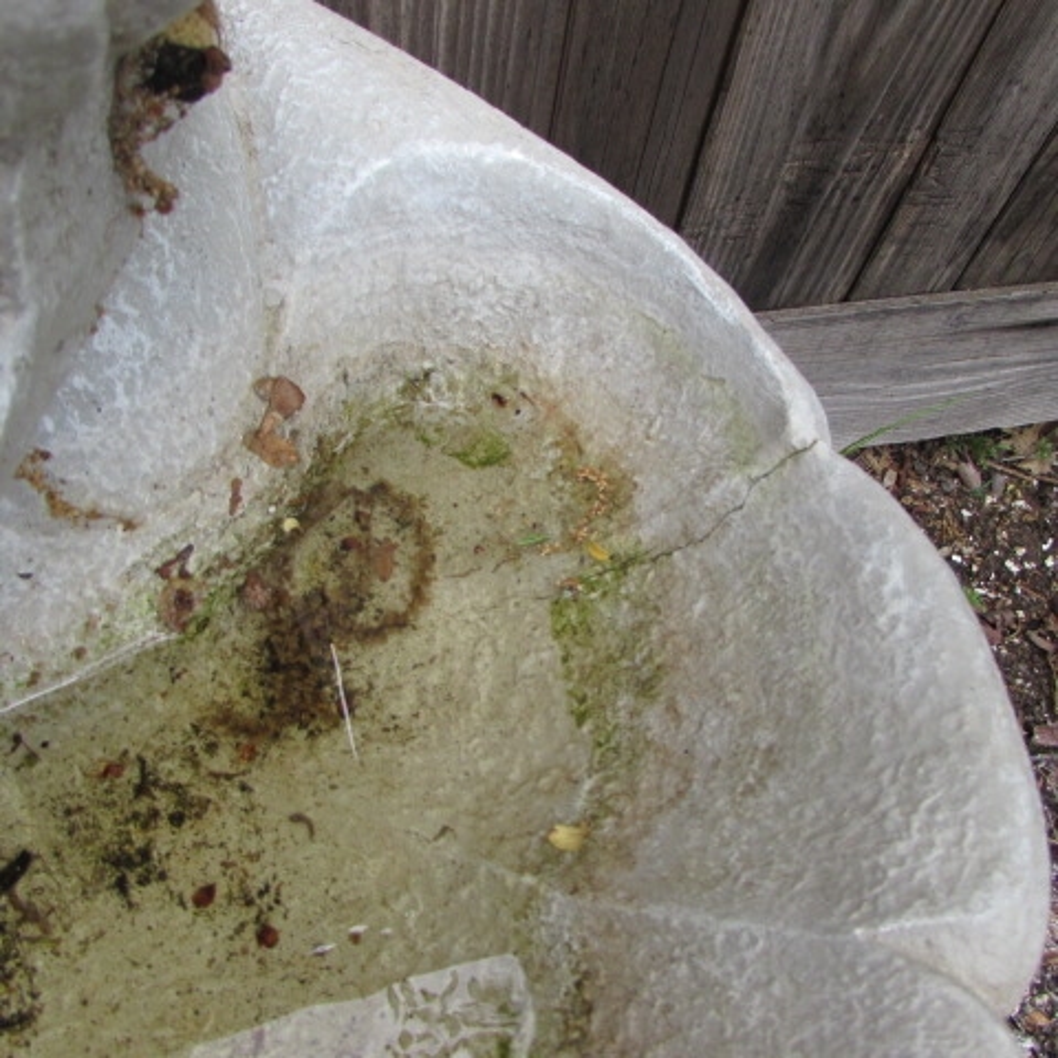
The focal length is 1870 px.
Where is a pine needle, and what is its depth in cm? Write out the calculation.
Pixel: (344, 704)
Edge pixels: (331, 644), (358, 759)
Apparent size = √((358 - 331)² + (759 - 644)²) = 118 px
Physical size ≈ 4.3 cm
Distance from the camera = focal length × physical size / apparent size = 1870 × 4.3 / 118 = 68.1 cm
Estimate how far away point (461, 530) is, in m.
0.694
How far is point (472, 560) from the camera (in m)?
0.693
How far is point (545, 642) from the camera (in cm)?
68.2
